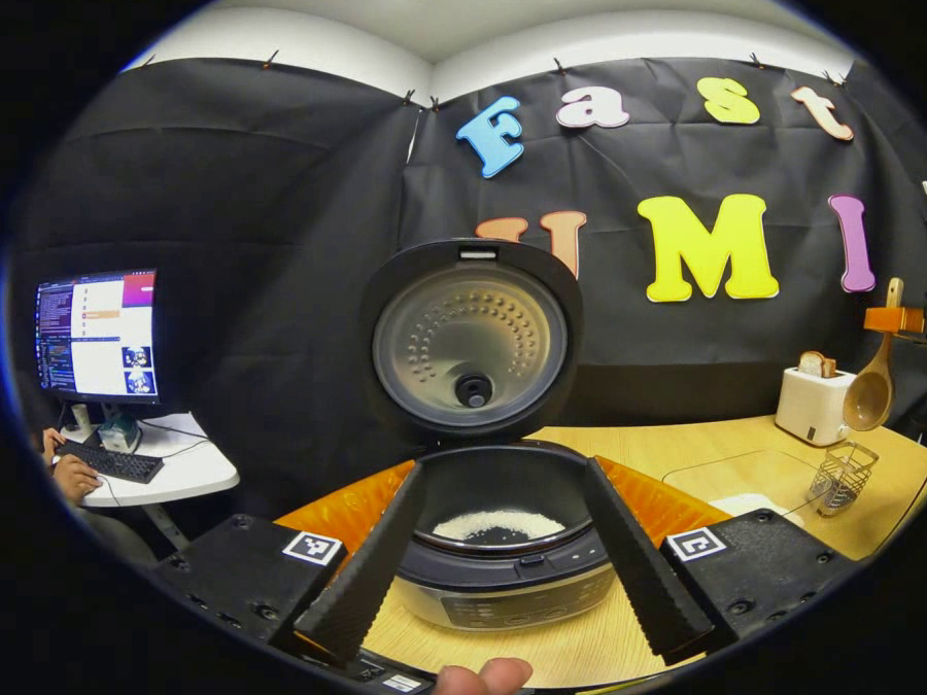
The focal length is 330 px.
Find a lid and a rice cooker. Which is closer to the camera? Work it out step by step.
Lid: pixel (471, 340), depth ≈ 31.4 cm
Rice cooker: pixel (501, 561), depth ≈ 16.1 cm
Depths: 16.1 < 31.4
Answer: rice cooker
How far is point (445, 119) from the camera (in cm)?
96.7
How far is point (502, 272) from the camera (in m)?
0.276
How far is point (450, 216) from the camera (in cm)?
93.9
